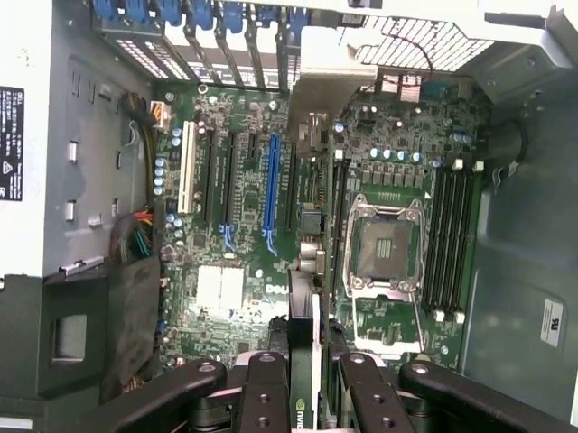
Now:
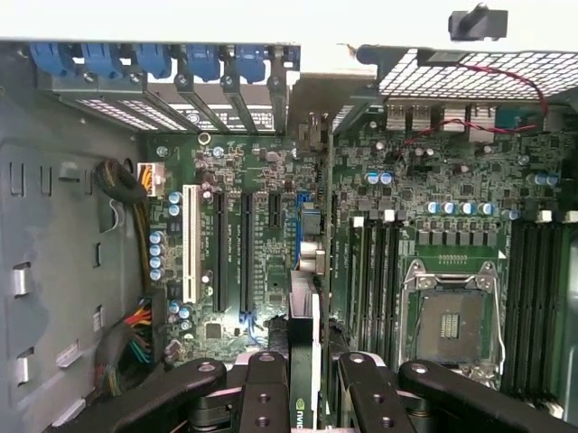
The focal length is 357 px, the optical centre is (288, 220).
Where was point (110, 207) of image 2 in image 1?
[129, 127]
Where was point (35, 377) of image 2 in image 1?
[76, 220]
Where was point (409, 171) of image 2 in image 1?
[359, 125]
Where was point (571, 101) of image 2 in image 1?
[474, 75]
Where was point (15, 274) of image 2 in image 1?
[70, 146]
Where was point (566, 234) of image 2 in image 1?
[478, 182]
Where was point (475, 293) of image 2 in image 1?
[404, 223]
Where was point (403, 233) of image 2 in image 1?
[351, 172]
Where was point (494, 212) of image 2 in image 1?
[423, 161]
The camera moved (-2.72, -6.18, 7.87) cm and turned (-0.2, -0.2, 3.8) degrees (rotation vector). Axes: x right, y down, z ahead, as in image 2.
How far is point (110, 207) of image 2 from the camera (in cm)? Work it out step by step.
In image 1: (129, 127)
Lens distortion: small
Corrected for the turn = (129, 127) rotated by (0.2, 0.2, -3.8) degrees = (125, 137)
Shift in y = 137 - 207 = -70 px
Pixels from centre = 137 - 220 = -83 px
Depth = (focal length * move down - pixels from centre * move ahead) / shift = (357 * (-6.18) - (-83) * 7.87) / (-70) = (-2206.26 - (-653.21)) / (-70) = -1553.05 / (-70) = 22.2 cm
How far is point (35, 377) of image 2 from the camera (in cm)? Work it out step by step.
In image 1: (76, 220)
Lens distortion: small
Corrected for the turn = (76, 220) rotated by (0.2, 0.2, -3.8) degrees = (78, 233)
Shift in y = 233 - 377 = -144 px
Pixels from centre = 233 - 220 = 13 px
Depth = (focal length * move down - pixels from centre * move ahead) / shift = (357 * (-6.18) - 13 * 7.87) / (-144) = (-2206.26 - 102.31) / (-144) = -2308.57 / (-144) = 16.0 cm
